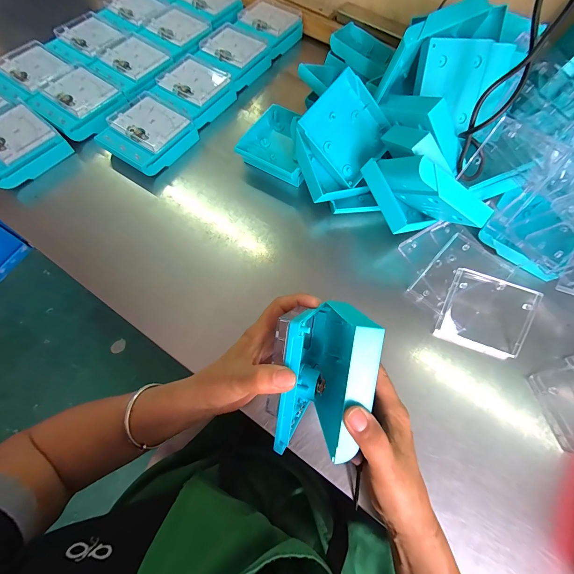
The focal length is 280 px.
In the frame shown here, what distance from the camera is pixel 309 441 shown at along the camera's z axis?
31.6cm

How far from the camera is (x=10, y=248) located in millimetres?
1137

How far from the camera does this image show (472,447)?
1.030ft

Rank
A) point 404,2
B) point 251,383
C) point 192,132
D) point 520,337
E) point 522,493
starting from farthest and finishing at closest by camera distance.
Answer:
point 404,2
point 192,132
point 520,337
point 522,493
point 251,383

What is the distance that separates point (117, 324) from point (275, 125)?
0.964m

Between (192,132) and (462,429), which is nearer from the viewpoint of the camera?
(462,429)

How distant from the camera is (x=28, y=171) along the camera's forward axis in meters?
0.423

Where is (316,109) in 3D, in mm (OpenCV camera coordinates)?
(38, -232, 371)

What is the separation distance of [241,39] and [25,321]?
1264 millimetres

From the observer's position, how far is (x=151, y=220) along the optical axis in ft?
1.407

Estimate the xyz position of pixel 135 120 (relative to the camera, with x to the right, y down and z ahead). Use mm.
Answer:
(-230, -254, 432)

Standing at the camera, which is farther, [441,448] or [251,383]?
[441,448]

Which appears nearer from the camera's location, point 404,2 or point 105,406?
point 105,406

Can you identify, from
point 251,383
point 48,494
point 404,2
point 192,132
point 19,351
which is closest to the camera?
point 251,383

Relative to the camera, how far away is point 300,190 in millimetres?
447

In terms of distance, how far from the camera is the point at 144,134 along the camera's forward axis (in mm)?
427

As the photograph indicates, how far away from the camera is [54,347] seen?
108.2 centimetres

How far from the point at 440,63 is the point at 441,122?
8.0cm

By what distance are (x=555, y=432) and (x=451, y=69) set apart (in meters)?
0.443

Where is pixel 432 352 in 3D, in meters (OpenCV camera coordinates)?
(0.184, 0.082, 0.358)

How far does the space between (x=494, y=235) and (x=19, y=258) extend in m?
1.603

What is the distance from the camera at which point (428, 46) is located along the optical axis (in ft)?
1.095

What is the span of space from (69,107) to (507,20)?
62.3 cm
